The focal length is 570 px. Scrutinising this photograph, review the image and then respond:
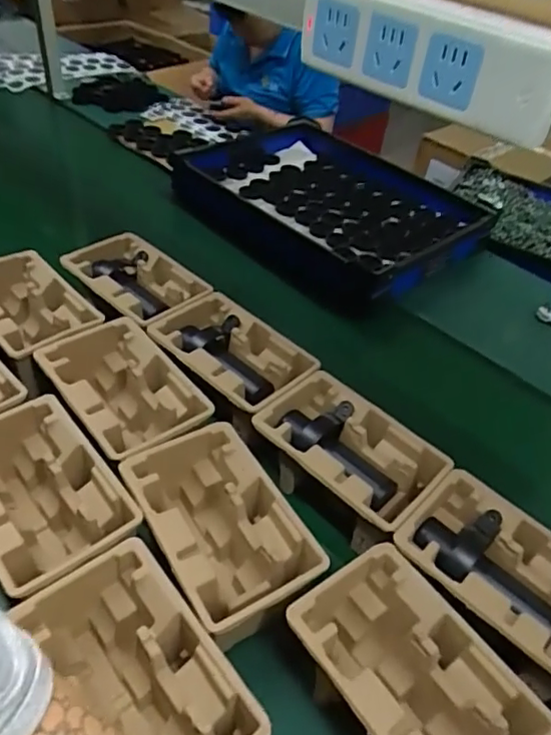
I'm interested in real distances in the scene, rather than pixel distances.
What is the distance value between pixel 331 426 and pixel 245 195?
0.75 m

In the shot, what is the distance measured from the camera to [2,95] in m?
1.65

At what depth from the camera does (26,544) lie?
669 mm

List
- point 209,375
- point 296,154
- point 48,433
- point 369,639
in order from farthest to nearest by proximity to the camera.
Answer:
point 296,154 → point 209,375 → point 48,433 → point 369,639

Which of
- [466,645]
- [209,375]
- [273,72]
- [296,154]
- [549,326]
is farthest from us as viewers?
[273,72]

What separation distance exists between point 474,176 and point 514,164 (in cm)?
19.0

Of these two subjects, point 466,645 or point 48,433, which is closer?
point 466,645

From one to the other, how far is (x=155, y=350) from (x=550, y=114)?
59.5 cm

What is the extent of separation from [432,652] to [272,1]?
1.853 feet

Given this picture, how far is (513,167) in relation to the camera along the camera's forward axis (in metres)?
1.65

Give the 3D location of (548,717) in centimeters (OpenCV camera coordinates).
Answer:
(24.3, 31.2, 50.4)

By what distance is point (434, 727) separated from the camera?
551 millimetres

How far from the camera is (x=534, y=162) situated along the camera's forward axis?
5.430 ft

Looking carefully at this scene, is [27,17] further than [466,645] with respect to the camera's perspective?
Yes

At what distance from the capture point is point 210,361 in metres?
0.80

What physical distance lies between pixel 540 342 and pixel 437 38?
0.89 metres

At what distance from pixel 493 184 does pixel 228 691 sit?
1.45 metres

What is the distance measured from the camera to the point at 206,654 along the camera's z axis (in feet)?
1.70

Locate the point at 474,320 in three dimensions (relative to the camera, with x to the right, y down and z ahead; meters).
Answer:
(0.398, -0.093, 1.140)

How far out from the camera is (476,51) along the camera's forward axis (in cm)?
30.3

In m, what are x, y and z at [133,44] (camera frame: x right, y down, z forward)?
(-0.539, -1.227, 2.176)

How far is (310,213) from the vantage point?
1244 millimetres

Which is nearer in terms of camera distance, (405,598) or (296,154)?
(405,598)
